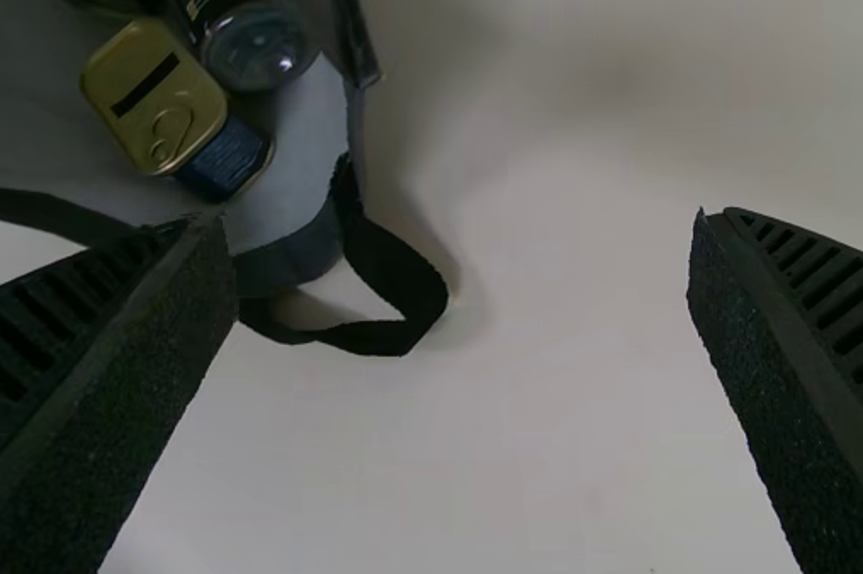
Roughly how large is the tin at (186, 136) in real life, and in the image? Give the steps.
True span ≈ 10.8 cm
Endpoints: (104, 46), (238, 193)
Apparent span = √((238 − 104)² + (193 − 46)²) = 199 px
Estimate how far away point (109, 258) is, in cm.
9.5
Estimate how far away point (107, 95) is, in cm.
34.3
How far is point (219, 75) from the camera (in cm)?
33.9
